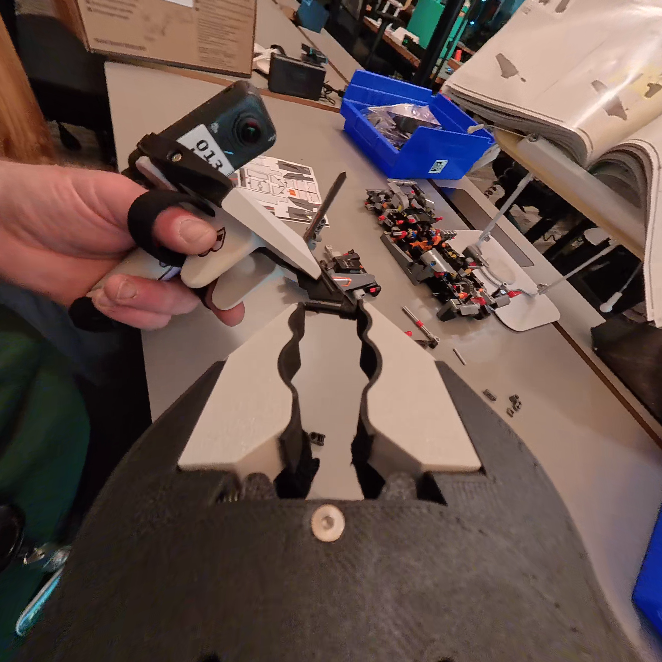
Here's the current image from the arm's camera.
**Question:** How far off is the spot at (173,353) from whoever took this picture? A rough figure will do.
**Answer:** 24 centimetres

**Question:** does the spot at (567,58) sit further than 70 centimetres away from the lens
Yes or no?
**Answer:** no

**Question:** quick check: the spot at (639,573) or the spot at (178,112) closer to cam?
**Answer:** the spot at (639,573)

